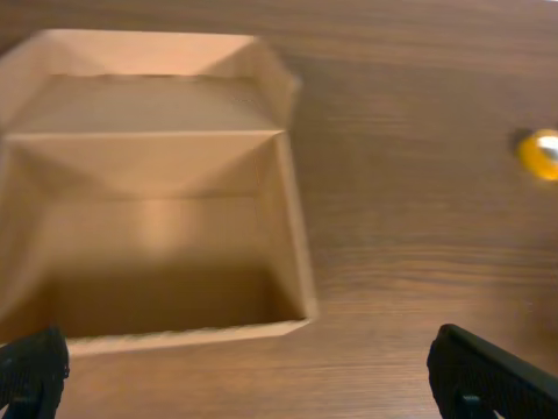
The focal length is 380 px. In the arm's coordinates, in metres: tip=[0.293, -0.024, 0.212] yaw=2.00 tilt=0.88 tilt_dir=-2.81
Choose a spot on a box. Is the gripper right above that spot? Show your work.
Box: at (141, 248)
Spot straight below the gripper: (218, 368)
Offset right in the picture: about -0.071 m
Offset up in the picture: about 0.095 m
Picture right, in the arm's axes = (cos(yaw), sin(yaw)) = (cos(2.00), sin(2.00)) = (-0.416, 0.909)
Picture up, in the arm's axes = (-sin(yaw), cos(yaw)) = (-0.909, -0.416)
Move = offset right * picture right + offset up * picture up = -0.071 * (-0.416, 0.909) + 0.095 * (-0.909, -0.416) = (-0.057, -0.104) m
Goal = tip + move = (0.293, -0.024) + (-0.057, -0.104) = (0.236, -0.128) m
Distance to move = sqrt((-0.057)^2 + (-0.104)^2) = 0.119 m
Lined up (within 0.02 m)? 0.119 >= 0.02, so no
